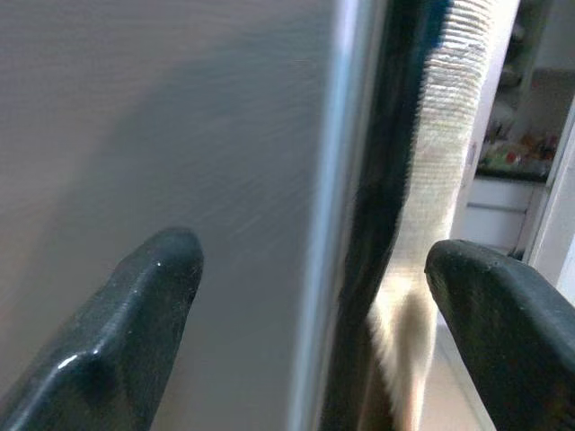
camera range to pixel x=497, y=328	0.070 metres.
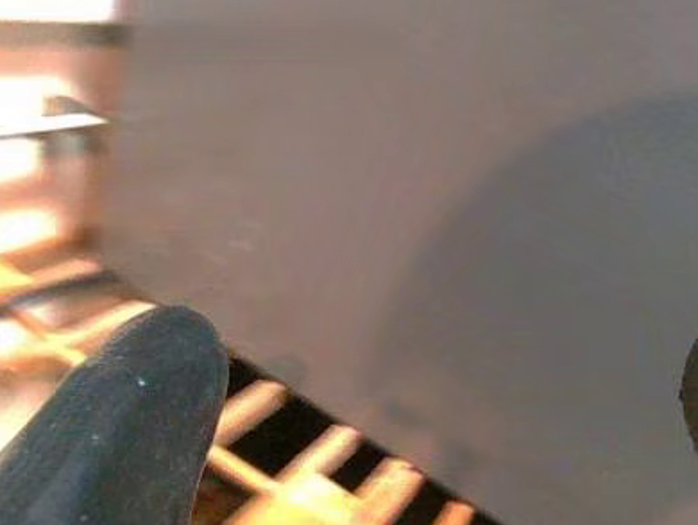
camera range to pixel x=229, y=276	0.357 metres.
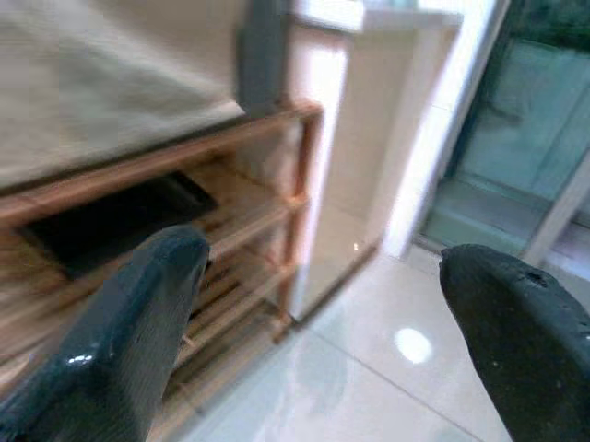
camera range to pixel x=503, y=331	0.076 metres.
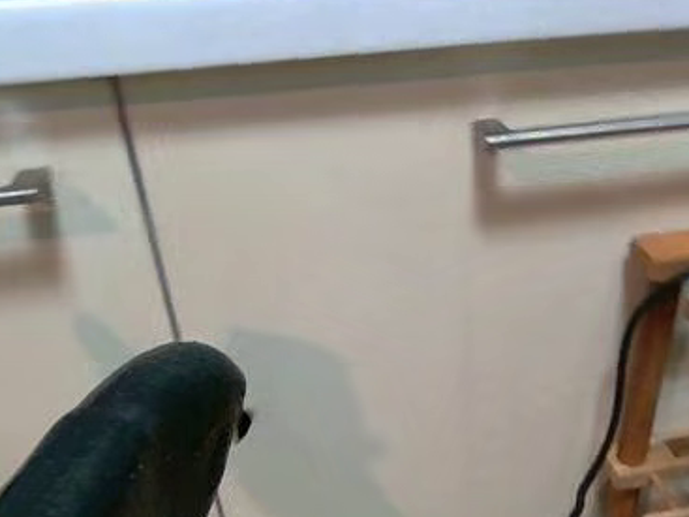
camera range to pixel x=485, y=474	0.538 metres.
